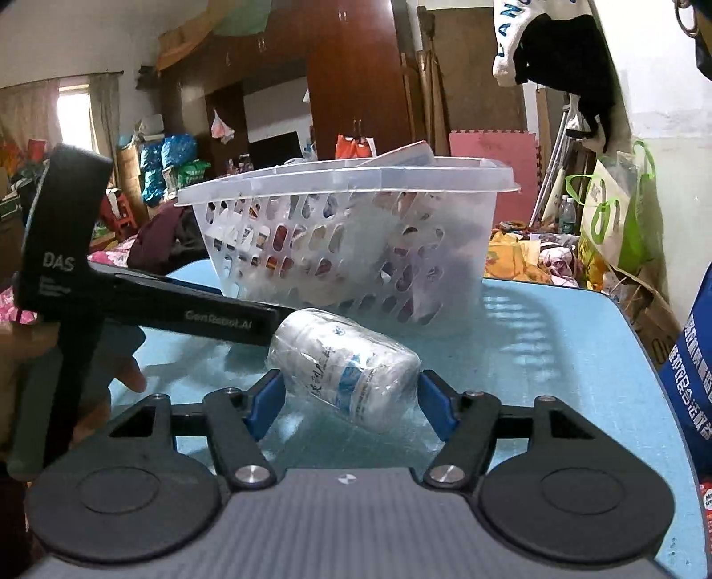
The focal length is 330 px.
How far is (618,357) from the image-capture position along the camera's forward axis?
0.197 meters

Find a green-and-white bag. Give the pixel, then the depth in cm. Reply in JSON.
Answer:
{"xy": [614, 209], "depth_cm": 64.7}

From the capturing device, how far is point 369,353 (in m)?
0.128

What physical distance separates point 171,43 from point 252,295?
4054mm

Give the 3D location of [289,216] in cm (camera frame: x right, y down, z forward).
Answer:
(-4.6, -6.0, 23.7)

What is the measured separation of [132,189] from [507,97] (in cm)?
382.2

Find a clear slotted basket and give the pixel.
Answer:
(347, 183)

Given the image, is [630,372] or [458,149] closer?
[630,372]

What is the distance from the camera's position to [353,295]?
10.14 inches

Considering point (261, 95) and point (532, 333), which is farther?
point (261, 95)

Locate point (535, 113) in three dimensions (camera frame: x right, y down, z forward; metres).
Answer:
(1.515, -1.530, 2.136)

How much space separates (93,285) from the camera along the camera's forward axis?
114mm

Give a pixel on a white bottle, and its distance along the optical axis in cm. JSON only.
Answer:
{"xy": [347, 374], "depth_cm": 12.4}

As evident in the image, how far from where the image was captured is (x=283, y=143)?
9.382 ft

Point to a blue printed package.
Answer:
[694,356]

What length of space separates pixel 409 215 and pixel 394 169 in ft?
0.112

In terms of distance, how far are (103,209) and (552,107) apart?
4.110 m

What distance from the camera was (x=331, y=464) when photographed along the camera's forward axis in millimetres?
157

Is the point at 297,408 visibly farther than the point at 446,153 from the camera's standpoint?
No

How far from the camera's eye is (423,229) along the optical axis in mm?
211

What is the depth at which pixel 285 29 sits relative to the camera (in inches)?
81.69
